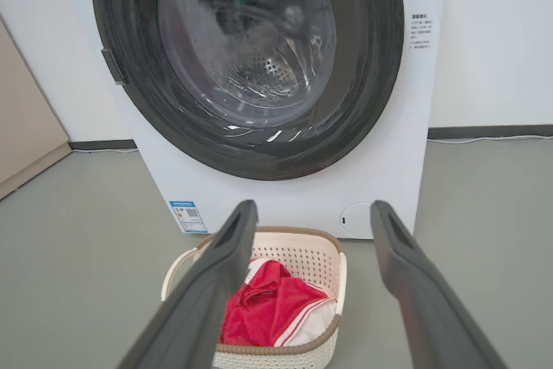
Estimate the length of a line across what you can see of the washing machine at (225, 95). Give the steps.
Physical size ≈ 63.7 cm
Edges: (113, 95), (431, 95)
Size in pixels = 431 - 113 = 318 px
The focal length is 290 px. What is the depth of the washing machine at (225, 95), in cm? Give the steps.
Distance from the camera = focal length * physical size / size in pixels = 290 * 63.7 / 318 = 58.1 cm
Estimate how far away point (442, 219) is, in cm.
76.3
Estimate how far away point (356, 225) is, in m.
0.718
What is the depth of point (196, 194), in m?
0.750
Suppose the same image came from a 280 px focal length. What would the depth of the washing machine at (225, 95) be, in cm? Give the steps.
Distance from the camera = focal length * physical size / size in pixels = 280 * 63.7 / 318 = 56.1 cm
